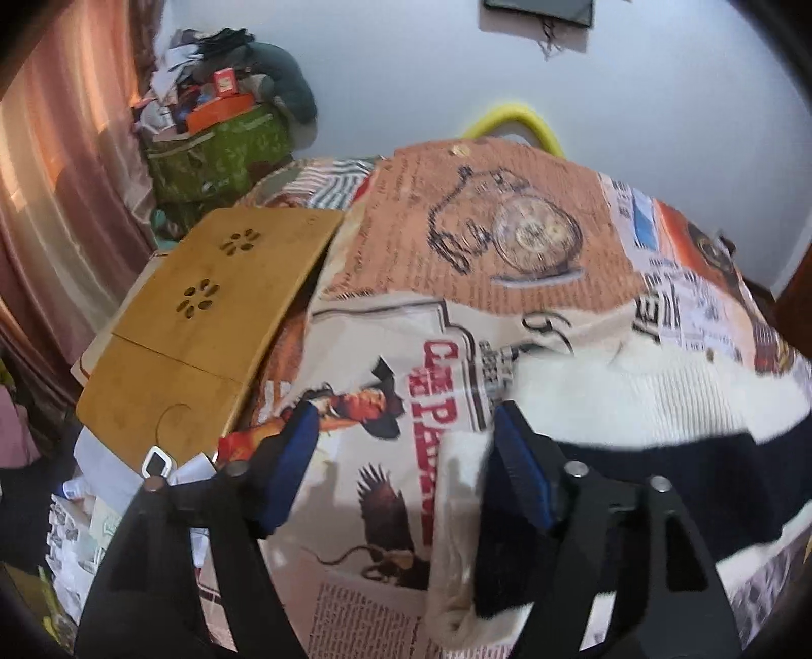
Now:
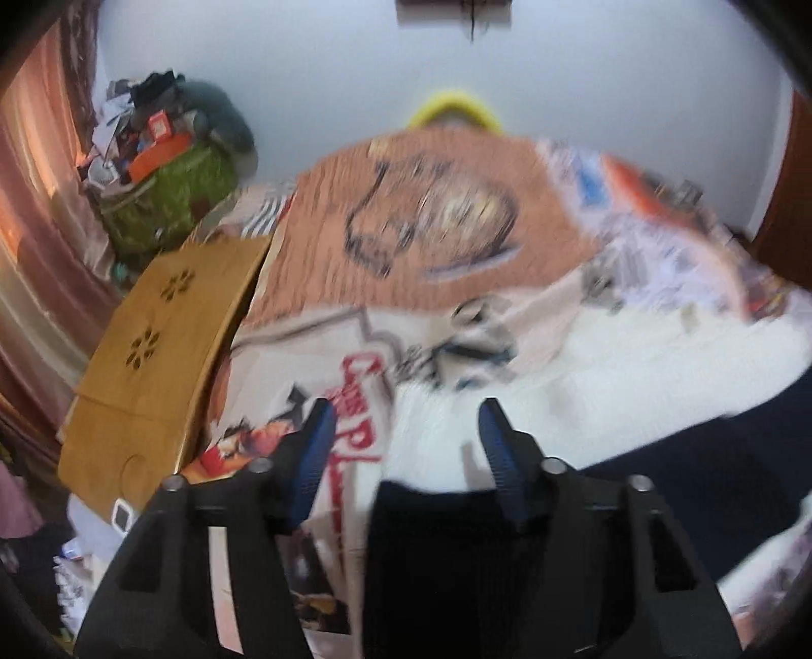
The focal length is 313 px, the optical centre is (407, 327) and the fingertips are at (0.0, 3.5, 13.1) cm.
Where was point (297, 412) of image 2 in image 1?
[386, 385]
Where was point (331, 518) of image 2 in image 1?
[419, 480]
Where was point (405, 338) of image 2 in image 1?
[478, 335]
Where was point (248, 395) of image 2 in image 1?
[332, 361]
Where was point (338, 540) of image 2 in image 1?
[425, 502]
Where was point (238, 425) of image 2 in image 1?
[319, 389]
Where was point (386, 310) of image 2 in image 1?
[463, 307]
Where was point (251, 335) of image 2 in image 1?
[335, 305]
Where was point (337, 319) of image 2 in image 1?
[419, 305]
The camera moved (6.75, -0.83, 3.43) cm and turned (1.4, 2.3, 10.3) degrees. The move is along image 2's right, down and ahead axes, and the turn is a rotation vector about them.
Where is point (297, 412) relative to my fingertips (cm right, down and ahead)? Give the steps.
Same point in image 1: (386, 385)
Lens distortion: too large to triangulate
Estimated depth ≈ 22.4 cm
Right of the camera ≈ -8.4 cm
Down from the camera ≈ 6.5 cm
Offset = (right, down, depth) − fingertips = (-8.4, 6.5, 22.4) − (0.0, 3.5, 13.1) = (-8.4, 3.0, 9.3) cm
Would closing now pinch that exact spot? no
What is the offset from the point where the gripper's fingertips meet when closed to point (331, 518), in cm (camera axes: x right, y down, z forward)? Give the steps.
Same point in image 1: (419, 480)
Lens distortion: too large to triangulate
Estimated depth ≈ 16.4 cm
Right of the camera ≈ -4.7 cm
Down from the camera ≈ 11.9 cm
Offset = (right, down, depth) − fingertips = (-4.7, 11.9, 16.4) − (0.0, 3.5, 13.1) = (-4.7, 8.4, 3.3) cm
Would closing now pinch that exact spot? no
